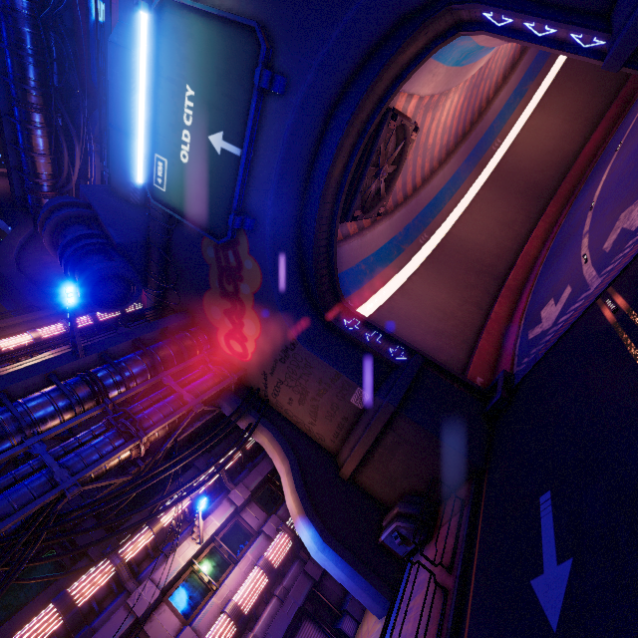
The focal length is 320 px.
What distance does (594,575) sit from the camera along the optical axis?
201 inches

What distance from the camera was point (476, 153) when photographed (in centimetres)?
3309

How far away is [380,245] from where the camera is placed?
23672 mm

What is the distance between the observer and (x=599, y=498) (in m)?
5.92

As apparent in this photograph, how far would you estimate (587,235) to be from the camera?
17.5m

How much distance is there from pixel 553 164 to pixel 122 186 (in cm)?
3932

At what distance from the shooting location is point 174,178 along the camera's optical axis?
47.1 feet

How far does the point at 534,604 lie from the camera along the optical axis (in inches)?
230

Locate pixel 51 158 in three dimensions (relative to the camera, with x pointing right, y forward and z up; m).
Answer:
(-26.85, 32.00, 16.15)

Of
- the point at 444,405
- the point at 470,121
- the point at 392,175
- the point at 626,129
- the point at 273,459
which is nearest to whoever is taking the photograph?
the point at 444,405

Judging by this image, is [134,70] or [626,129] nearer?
[134,70]

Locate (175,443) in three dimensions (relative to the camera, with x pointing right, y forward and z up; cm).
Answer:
(-648, 1446, -563)

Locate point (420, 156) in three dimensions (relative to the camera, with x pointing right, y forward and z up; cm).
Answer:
(802, 2530, 1293)

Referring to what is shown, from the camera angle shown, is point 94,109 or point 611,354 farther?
point 94,109

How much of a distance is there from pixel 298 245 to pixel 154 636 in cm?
1636

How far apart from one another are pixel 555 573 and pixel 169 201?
17.8m

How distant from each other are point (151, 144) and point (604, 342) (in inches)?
735

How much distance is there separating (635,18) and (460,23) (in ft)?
22.3

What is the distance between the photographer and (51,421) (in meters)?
11.8

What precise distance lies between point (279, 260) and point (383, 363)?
6.93 metres

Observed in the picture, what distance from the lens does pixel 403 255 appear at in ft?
84.4

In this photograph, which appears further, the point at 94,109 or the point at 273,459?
the point at 94,109

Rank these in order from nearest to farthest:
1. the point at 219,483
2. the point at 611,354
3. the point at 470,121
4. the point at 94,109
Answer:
the point at 611,354, the point at 219,483, the point at 470,121, the point at 94,109
